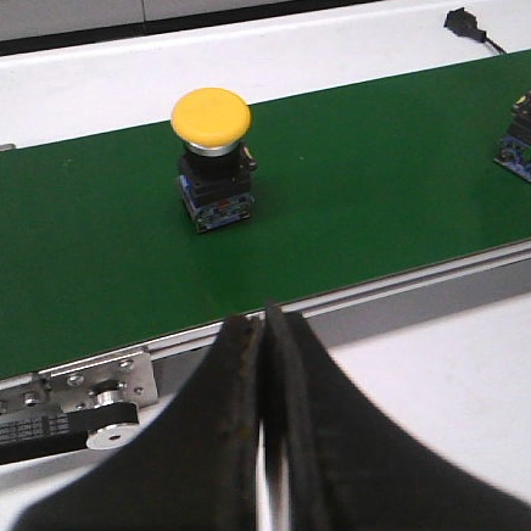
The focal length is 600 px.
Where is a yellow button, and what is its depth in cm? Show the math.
Position in the image: (212, 116)
Edge pixels: (172, 118), (250, 118)
Size in the image = 250 - 172 = 78 px
True size: about 3.6 cm
Distance = focal length * true size / size in the image = 600 * 3.6 / 78 = 27.7 cm
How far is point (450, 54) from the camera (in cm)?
54.5
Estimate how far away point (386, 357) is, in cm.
36.6
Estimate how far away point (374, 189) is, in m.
0.356
